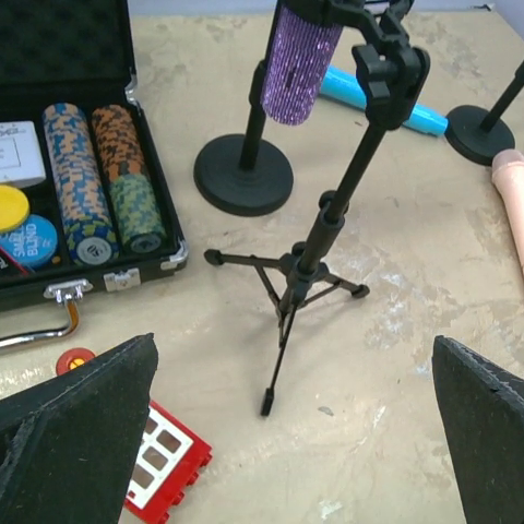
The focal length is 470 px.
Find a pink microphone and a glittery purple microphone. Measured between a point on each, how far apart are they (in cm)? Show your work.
Pink microphone: at (510, 164), depth: about 60.6 cm
Glittery purple microphone: at (304, 40), depth: about 27.0 cm
Offset in the image plane: about 25.7 cm
Depth offset = 60.6 - 27.0 = 33.6 cm
Distance = sqrt(offset in the image plane^2 + depth offset^2) = sqrt(25.7^2 + 33.6^2) = 42.3 cm
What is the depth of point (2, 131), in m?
0.440
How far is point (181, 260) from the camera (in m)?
0.417
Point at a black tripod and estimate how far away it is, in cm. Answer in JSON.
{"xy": [394, 64], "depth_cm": 21.3}
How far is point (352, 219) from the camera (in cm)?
54.2
